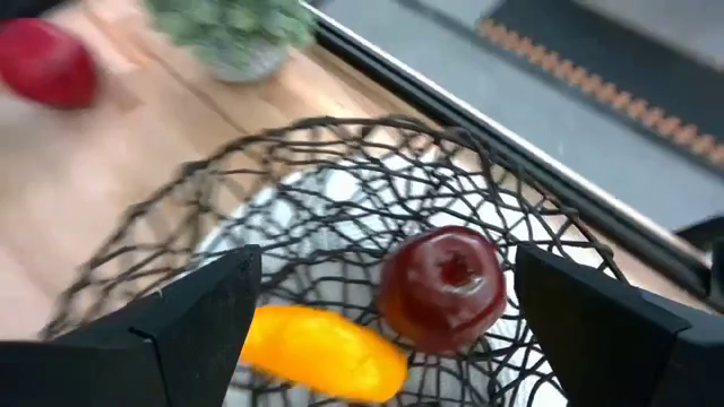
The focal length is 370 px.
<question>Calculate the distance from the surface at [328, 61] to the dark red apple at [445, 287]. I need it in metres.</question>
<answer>~0.291 m</answer>
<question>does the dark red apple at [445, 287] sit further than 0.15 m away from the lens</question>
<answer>Yes</answer>
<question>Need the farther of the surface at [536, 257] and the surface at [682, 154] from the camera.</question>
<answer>the surface at [682, 154]</answer>
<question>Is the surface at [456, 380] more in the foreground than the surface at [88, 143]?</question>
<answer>Yes</answer>
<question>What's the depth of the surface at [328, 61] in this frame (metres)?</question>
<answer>It's about 0.406 m away.</answer>
